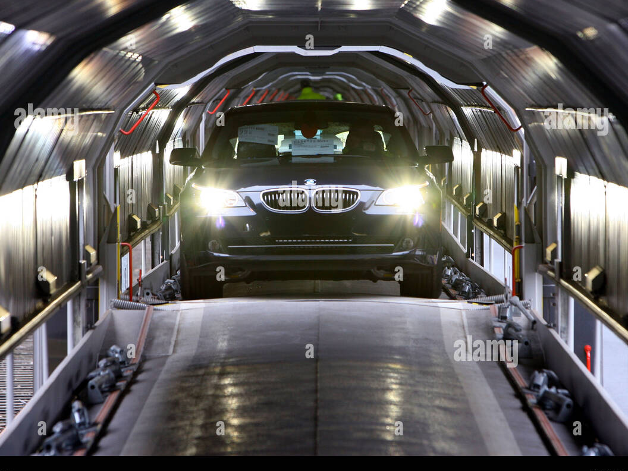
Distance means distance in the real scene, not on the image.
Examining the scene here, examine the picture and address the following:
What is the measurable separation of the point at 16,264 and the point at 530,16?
4.34 metres

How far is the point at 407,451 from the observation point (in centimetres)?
499

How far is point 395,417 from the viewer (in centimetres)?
550

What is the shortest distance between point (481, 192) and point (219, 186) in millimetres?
8423

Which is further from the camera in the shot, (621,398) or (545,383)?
(621,398)

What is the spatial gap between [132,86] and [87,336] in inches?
124

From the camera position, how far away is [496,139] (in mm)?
12941

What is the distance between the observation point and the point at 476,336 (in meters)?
7.37

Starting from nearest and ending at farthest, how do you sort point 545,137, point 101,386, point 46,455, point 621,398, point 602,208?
point 46,455, point 101,386, point 602,208, point 545,137, point 621,398

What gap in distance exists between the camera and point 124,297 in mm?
11422

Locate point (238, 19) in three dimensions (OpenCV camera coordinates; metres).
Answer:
(-0.76, -2.19, 9.37)

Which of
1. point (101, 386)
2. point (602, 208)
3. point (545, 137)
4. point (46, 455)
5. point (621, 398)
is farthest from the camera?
point (621, 398)

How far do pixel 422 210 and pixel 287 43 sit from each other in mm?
4199

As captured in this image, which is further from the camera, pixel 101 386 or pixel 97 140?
pixel 97 140

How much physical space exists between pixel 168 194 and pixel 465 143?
546 centimetres

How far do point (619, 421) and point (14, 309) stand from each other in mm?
4534

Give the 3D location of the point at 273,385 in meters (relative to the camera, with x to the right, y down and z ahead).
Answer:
(-0.26, 0.97, 6.02)

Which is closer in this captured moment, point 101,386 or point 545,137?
point 101,386

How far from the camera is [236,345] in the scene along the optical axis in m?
7.01

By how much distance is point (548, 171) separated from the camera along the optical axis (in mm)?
10042

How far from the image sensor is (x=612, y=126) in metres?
6.52

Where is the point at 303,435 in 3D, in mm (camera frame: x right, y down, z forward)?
(-57, 1103, 5130)

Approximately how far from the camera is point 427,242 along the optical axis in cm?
739
